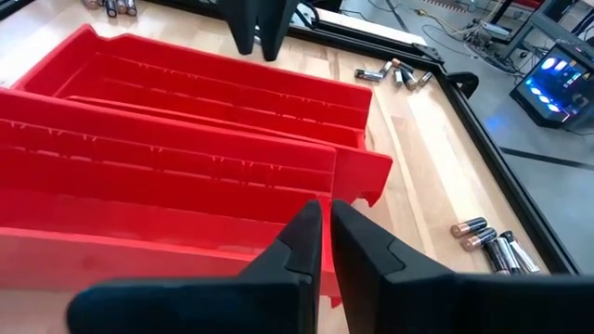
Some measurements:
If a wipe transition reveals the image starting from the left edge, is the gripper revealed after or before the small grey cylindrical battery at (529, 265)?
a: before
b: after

a

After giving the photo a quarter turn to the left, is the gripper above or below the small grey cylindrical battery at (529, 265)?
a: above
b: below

b

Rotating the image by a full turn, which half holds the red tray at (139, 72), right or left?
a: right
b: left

b

